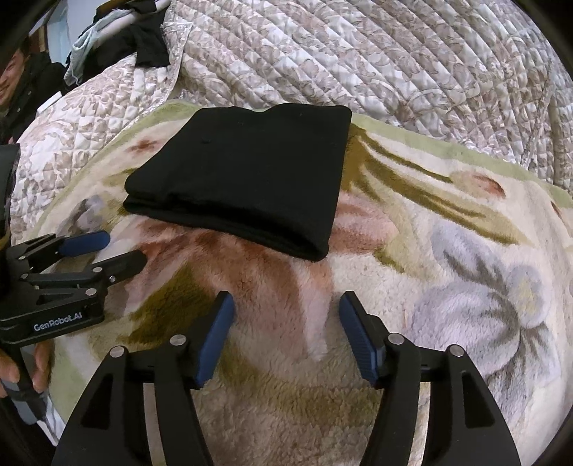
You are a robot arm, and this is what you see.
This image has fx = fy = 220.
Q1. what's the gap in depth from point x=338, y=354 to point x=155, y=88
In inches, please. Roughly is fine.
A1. Approximately 9 in.

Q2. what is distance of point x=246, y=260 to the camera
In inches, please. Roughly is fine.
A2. Approximately 5 in.

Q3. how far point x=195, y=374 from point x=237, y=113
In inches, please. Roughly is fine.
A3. Approximately 11 in.

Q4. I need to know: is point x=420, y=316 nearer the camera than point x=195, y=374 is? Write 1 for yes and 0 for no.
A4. 0

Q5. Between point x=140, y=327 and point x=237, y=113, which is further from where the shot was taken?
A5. Point x=237, y=113.

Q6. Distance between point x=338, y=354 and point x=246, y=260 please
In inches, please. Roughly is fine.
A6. Approximately 3 in.

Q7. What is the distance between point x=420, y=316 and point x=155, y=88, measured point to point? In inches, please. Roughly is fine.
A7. Approximately 23 in.

